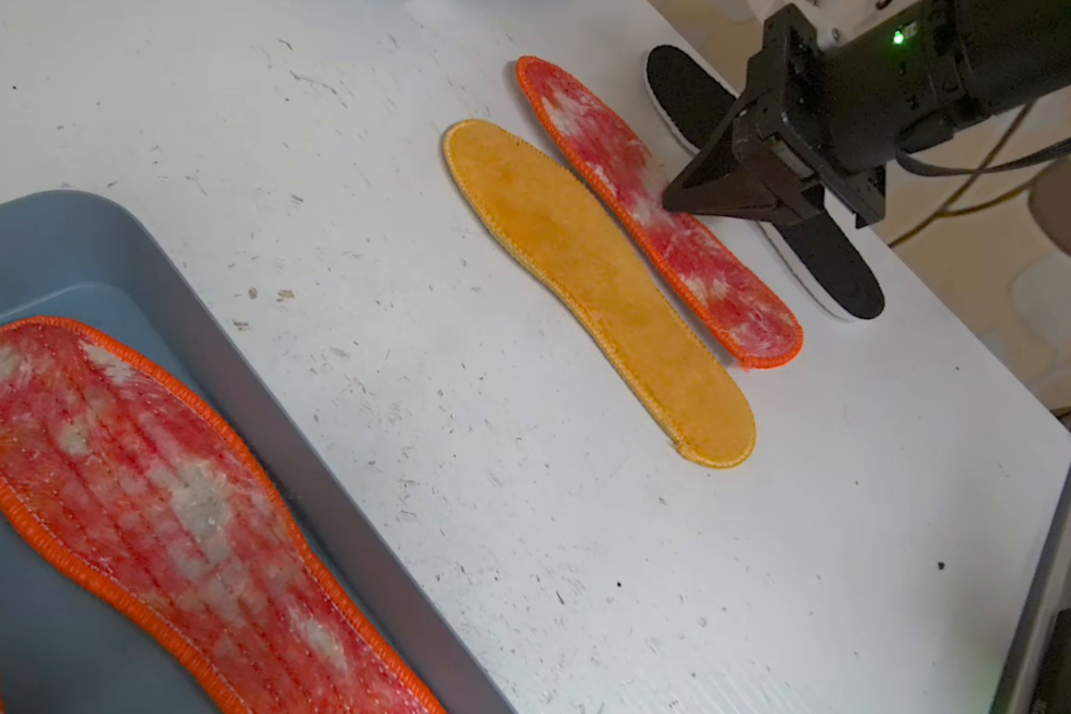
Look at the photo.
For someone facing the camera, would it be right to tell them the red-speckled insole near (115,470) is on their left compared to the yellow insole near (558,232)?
No
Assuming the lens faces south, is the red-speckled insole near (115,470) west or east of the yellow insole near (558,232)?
East
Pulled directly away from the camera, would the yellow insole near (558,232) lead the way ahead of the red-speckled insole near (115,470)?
Yes
